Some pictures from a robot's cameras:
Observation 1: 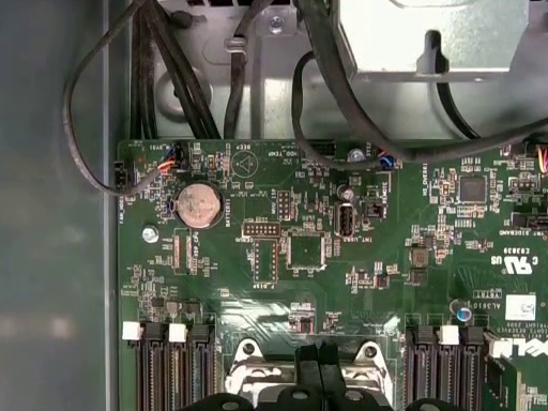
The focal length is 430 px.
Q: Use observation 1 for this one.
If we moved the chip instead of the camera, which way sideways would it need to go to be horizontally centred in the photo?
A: left
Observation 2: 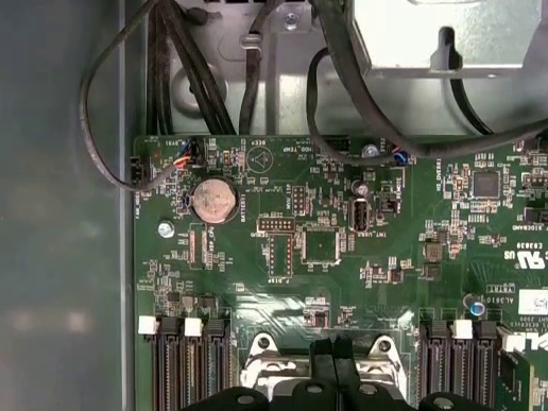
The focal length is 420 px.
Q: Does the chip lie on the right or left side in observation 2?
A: right
